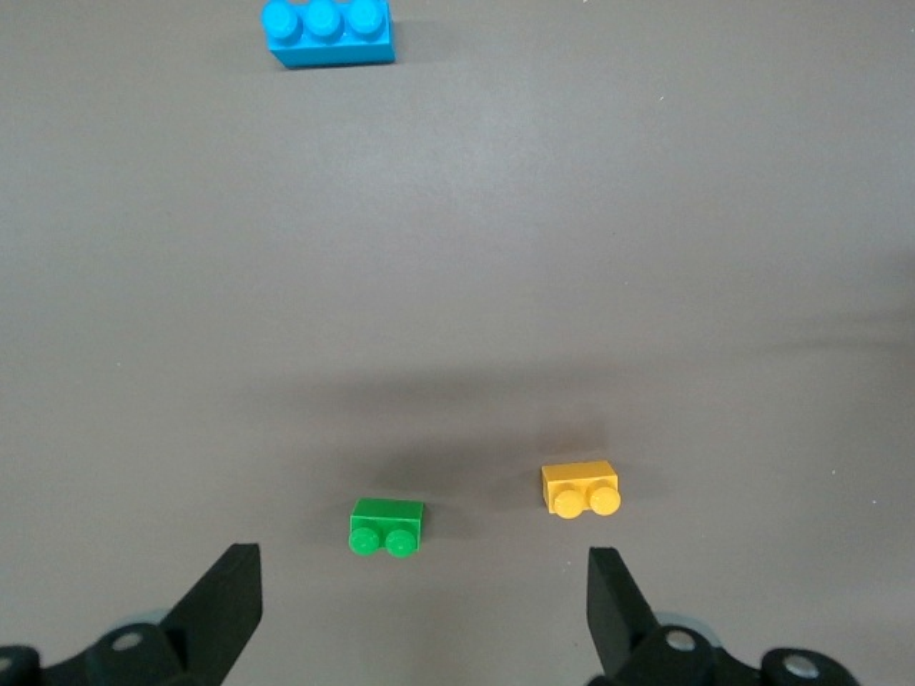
Please say if the green brick at (388, 528) is on the left or right of the tool.
=> left
In gripper-forward terms, how far away is the green brick at (388, 528) from the tips?
=> 31.5 cm
